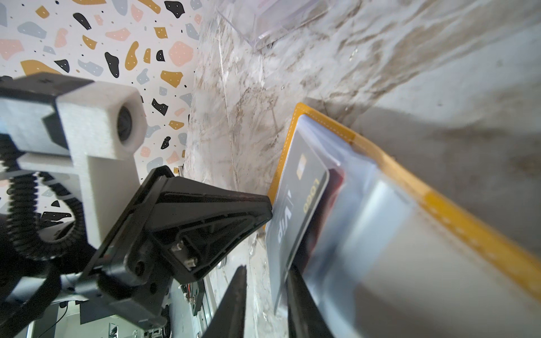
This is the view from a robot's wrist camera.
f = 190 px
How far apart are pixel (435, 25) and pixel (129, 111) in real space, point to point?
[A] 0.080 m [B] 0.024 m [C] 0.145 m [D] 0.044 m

C

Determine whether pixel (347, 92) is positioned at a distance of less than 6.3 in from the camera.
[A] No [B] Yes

B

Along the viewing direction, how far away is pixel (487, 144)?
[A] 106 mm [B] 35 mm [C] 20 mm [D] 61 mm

D

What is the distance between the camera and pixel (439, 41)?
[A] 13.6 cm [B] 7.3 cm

B

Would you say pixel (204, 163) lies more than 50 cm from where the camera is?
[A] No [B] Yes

A

